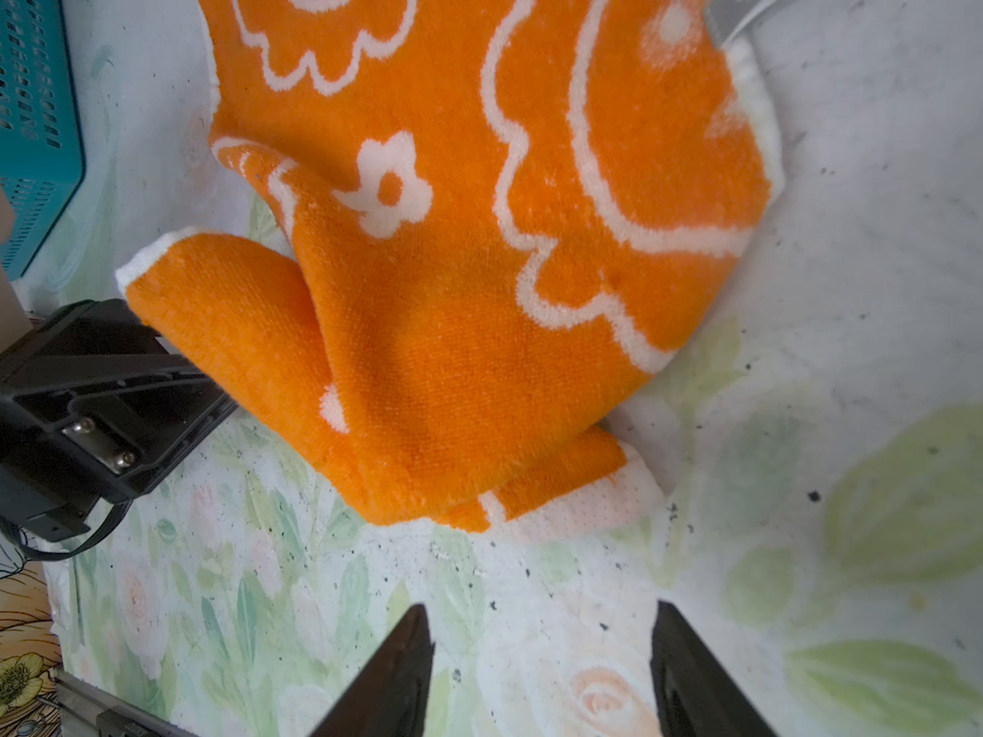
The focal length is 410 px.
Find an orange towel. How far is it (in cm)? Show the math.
Position in the image: (513, 170)
Opposite edges: (123, 267), (733, 267)
Size in the image = 733 - 123 = 610 px
Physical size ≈ 20.0 cm
Distance from the camera = focal length * physical size / size in the image = 410 * 20.0 / 610 = 13.4 cm
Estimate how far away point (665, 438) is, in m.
0.128
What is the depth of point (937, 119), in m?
0.093
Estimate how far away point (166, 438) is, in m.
0.189
